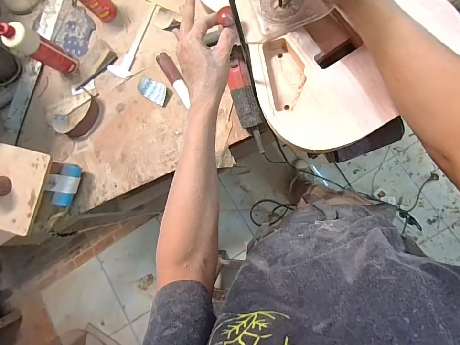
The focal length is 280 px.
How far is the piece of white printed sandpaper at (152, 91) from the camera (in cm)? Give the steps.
Opposite edges: (138, 84), (166, 97)
Physical size ≈ 9.2 cm
Size in the image = √((166 − 138)² + (97 − 84)²) = 31 px
Depth = focal length × physical size / size in the image = 280 × 9.2 / 31 = 83.1 cm
